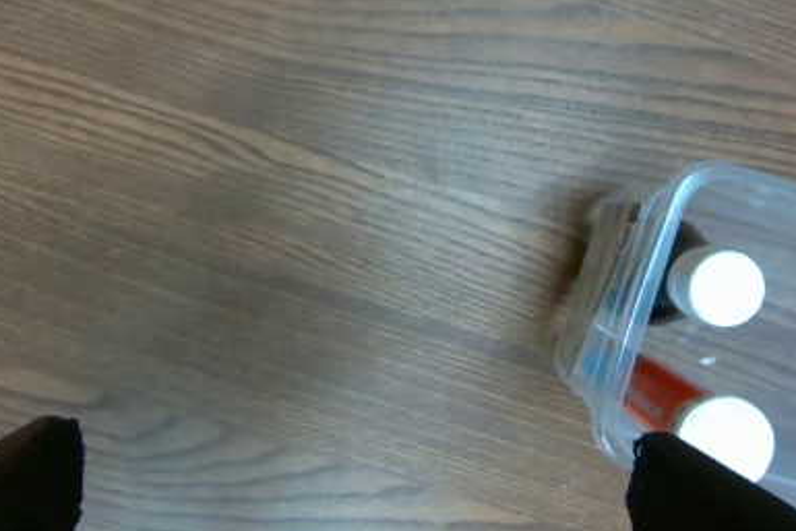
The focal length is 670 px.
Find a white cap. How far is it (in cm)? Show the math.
Position in the image: (716, 279)
Edge pixels: (673, 267), (761, 303)
Size in pixels = sqrt((761 - 673)^2 + (303 - 267)^2) = 95 px
Actual size ≈ 3.5 cm
Distance = focal length * actual size / size in pixels = 670 * 3.5 / 95 = 24.7 cm
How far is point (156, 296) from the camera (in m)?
0.365
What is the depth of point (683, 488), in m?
0.081
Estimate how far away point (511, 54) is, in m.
0.367
